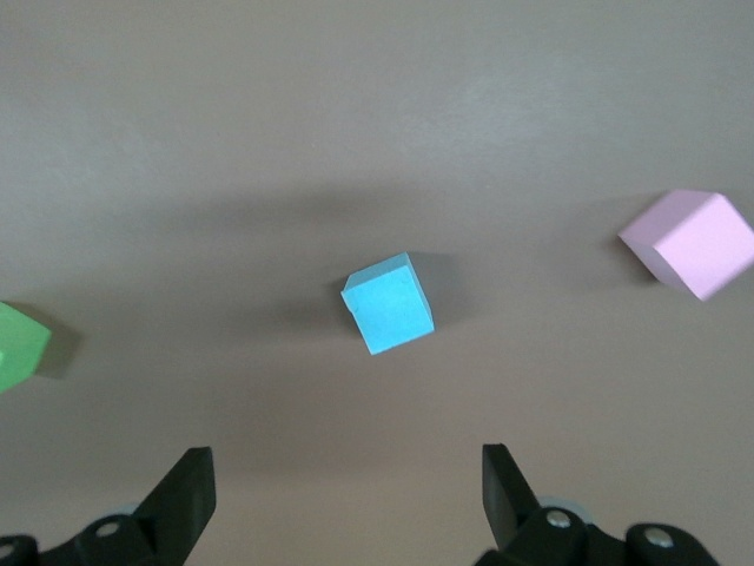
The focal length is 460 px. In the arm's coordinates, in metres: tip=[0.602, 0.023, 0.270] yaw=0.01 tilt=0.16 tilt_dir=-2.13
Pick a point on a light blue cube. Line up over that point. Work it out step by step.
Light blue cube: pixel (389, 304)
Where the gripper would land: (387, 291)
Error right in the picture ≈ 0.002 m
Error up in the picture ≈ -0.011 m
Picture right, in the arm's axes = (cos(yaw), sin(yaw)) = (cos(0.01), sin(0.01)) = (1.000, 0.010)
Picture up, in the arm's axes = (-sin(yaw), cos(yaw)) = (-0.010, 1.000)
Move = error right × picture right + error up × picture up = 0.002 × (1.000, 0.010) + (-0.011) × (-0.010, 1.000) = (0.002, -0.011) m
Goal = tip + move = (0.602, 0.023) + (0.002, -0.011) = (0.604, 0.012) m
Length of the move = √(0.002² + (-0.011)²) = 0.011 m
Lined up before moving (within 0.02 m)? 0.011 < 0.02, so yes
